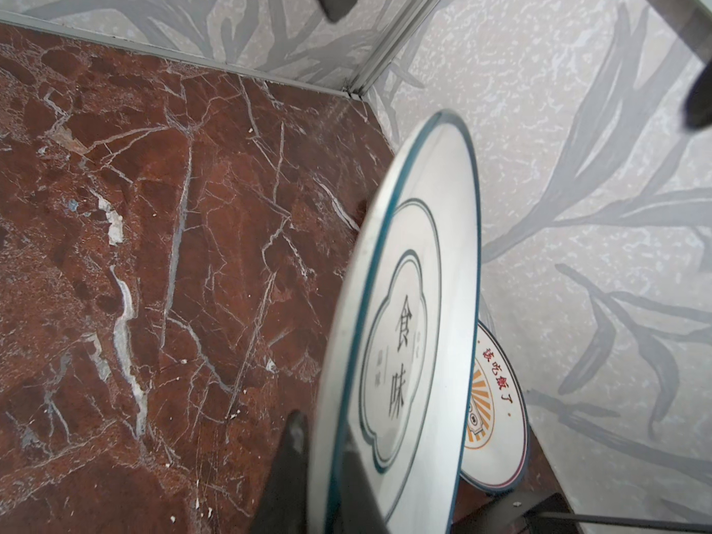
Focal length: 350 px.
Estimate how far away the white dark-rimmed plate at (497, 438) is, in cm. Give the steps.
True size ≈ 16.9 cm
Opposite edges: (491, 492), (506, 357)
Size in pixels = √((506 - 491)² + (492 - 357)²) = 136 px
Distance from the camera = focal length × true size / size in pixels = 350 × 16.9 / 136 = 43.5 cm
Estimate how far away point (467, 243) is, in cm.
20.4
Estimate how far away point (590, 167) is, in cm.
45.0
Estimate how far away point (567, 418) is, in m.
0.487
